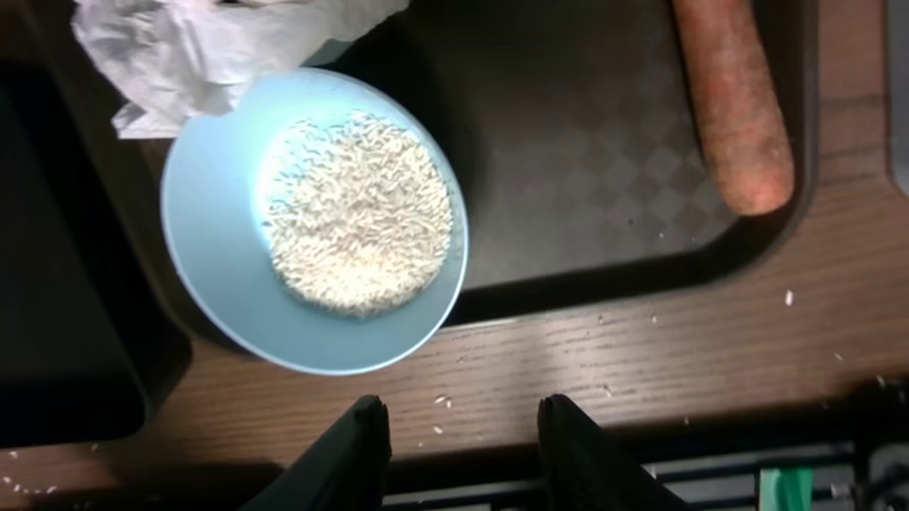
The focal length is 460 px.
Using the light-blue bowl at pixel (320, 342) as the anchor, say whether the white tissue wad at pixel (181, 51) is right or left of it in the image. Format: JSON Answer: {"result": "left"}
Quick question: up or down in the image to get the gripper closer to the white tissue wad at pixel (181, 51)? Format: JSON Answer: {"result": "up"}
